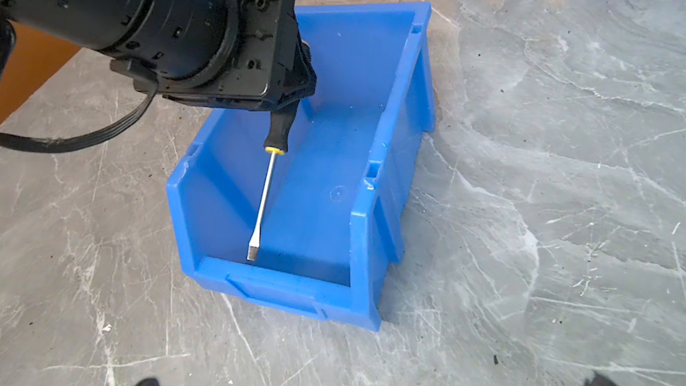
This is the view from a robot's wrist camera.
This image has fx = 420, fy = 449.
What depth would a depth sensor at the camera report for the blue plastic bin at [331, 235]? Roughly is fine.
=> Somewhere near 37 cm.
